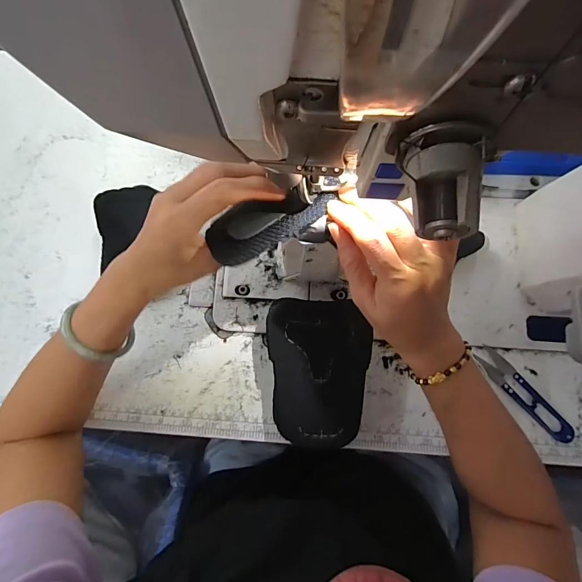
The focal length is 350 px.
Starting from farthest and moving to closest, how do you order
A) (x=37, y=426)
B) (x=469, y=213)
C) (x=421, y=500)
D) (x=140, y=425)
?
(x=421, y=500) → (x=140, y=425) → (x=37, y=426) → (x=469, y=213)

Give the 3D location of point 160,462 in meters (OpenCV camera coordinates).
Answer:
(-0.194, 0.256, 0.528)

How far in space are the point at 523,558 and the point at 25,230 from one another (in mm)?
629

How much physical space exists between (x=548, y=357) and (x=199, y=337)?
0.392 m

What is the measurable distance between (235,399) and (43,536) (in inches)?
7.43

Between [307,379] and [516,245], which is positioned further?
[516,245]

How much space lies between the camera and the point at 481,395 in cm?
29.1

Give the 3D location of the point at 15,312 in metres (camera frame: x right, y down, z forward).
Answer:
(-0.331, 0.026, 0.425)

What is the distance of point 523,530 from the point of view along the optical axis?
30.1cm

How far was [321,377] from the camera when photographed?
0.338m

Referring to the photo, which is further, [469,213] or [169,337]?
[169,337]

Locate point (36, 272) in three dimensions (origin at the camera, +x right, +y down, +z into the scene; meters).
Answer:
(-0.313, -0.023, 0.437)

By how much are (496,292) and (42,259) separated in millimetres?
547

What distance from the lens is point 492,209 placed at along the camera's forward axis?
0.424m

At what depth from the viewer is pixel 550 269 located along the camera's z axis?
0.366 metres

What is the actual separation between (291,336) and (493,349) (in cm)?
23.0

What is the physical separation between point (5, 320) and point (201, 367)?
24.5 cm

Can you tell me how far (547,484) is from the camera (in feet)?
1.039

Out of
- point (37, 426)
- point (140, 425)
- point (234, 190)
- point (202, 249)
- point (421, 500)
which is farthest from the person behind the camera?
point (421, 500)

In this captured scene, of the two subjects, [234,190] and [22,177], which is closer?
[234,190]

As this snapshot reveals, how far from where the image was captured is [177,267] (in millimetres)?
254

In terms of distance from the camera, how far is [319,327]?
34.6 cm

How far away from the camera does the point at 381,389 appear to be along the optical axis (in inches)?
15.34
